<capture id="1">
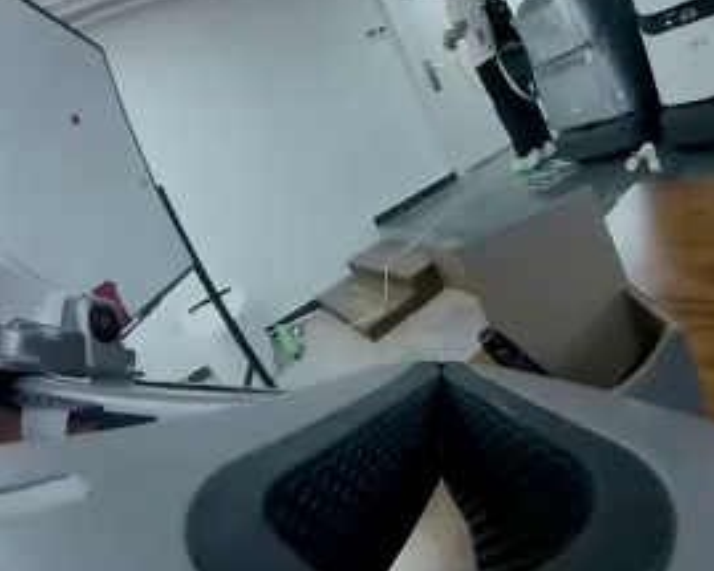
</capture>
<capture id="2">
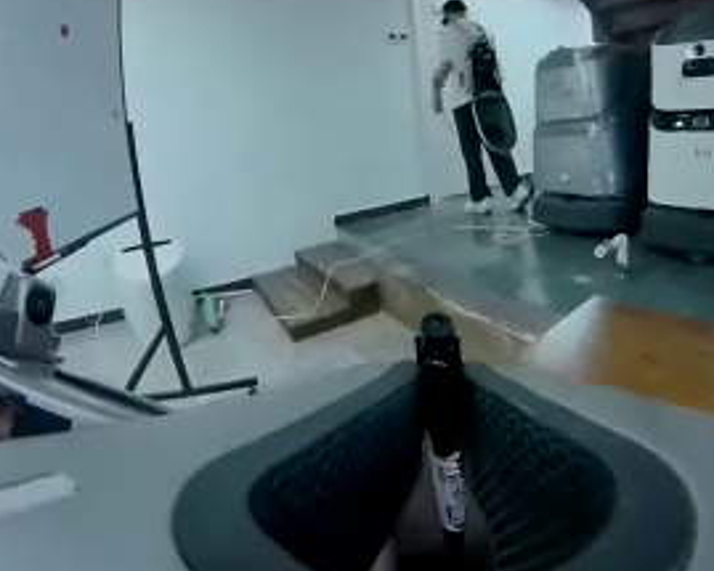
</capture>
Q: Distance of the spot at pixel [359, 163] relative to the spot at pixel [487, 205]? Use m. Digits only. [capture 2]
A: 1.1
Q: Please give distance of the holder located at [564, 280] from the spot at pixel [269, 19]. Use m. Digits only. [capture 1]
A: 3.3
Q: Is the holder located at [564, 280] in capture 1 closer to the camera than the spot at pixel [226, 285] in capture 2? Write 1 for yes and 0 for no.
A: 1
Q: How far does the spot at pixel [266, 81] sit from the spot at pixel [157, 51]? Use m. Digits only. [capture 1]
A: 0.8
